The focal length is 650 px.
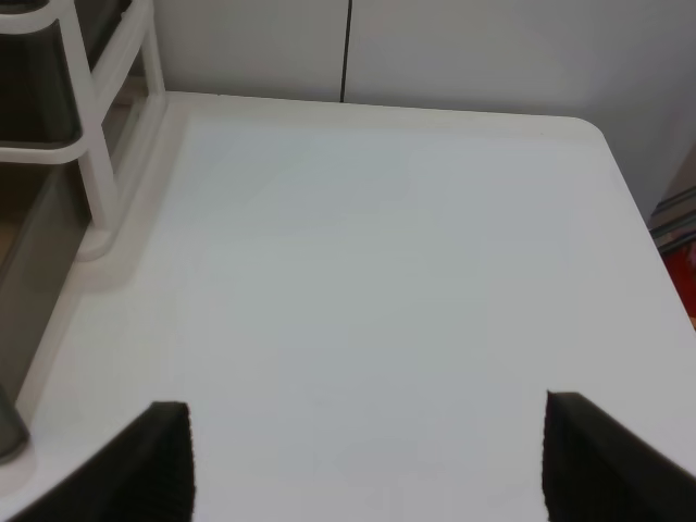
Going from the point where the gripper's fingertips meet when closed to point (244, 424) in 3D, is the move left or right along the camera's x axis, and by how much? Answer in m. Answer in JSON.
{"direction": "left", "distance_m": 0.068}

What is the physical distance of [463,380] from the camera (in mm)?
441

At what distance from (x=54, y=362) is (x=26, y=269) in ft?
0.23

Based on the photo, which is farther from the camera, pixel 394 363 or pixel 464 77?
pixel 464 77

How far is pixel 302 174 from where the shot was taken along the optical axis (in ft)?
1.90

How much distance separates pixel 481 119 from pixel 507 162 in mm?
70

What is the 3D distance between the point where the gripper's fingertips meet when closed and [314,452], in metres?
0.29

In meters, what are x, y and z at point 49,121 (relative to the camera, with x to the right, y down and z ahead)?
(-0.182, -0.089, 0.406)

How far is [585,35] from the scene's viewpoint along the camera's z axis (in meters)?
0.64

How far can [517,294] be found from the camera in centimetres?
49.8

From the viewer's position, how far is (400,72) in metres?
0.66

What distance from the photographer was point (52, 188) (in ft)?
1.38

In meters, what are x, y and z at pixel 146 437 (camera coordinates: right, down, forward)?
(-0.030, 0.026, 0.100)

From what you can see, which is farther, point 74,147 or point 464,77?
point 464,77

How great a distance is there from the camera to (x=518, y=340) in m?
0.47

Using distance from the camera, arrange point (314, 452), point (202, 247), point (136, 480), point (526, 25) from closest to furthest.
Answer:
1. point (136, 480)
2. point (314, 452)
3. point (202, 247)
4. point (526, 25)

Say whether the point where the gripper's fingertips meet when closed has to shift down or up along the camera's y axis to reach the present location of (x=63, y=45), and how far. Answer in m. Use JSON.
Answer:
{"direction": "up", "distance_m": 0.161}

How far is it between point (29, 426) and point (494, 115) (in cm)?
49.8

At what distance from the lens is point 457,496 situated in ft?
1.26

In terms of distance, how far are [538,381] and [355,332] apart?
0.423 ft

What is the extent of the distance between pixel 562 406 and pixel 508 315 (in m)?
0.38

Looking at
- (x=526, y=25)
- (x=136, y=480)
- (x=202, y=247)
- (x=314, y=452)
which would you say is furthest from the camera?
(x=526, y=25)

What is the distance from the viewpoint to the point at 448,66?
66.0cm

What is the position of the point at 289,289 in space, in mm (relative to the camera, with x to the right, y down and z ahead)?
(-42, 18, 486)

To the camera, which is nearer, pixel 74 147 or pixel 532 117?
pixel 74 147

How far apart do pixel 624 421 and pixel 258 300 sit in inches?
10.25

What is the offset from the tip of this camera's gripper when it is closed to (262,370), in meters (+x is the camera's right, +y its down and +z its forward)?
(-0.060, 0.039, 0.317)
